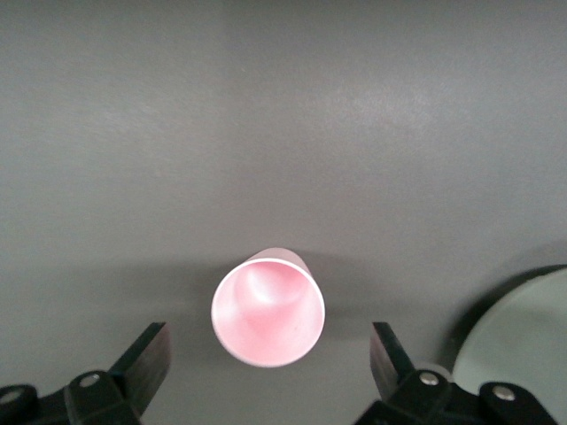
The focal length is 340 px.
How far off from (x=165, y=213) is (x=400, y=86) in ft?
0.76

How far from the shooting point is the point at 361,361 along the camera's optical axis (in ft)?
1.03

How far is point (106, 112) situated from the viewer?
11.74 inches

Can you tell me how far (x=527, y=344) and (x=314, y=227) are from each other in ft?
0.58

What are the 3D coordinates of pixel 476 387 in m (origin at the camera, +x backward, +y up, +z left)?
(-0.262, -0.134, -0.147)

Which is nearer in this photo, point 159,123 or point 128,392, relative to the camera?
point 128,392

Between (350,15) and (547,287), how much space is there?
268mm

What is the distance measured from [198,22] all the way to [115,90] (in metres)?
0.09

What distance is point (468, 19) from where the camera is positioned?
28.3cm

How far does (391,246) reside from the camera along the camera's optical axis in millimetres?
302

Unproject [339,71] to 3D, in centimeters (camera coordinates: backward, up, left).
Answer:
(-29.0, 12.1, -4.6)

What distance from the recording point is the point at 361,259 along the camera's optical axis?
0.30m

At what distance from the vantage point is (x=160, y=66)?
29.3cm

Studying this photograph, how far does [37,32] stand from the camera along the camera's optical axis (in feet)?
0.96

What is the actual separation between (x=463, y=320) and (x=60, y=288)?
0.37m

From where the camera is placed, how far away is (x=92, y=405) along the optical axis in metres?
0.09

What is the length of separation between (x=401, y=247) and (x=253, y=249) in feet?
0.43

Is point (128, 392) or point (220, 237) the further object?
point (220, 237)

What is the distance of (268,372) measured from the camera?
0.32 metres

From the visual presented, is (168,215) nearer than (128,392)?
No

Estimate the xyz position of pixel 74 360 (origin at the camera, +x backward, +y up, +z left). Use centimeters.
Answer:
(-32.0, -13.9, 19.9)
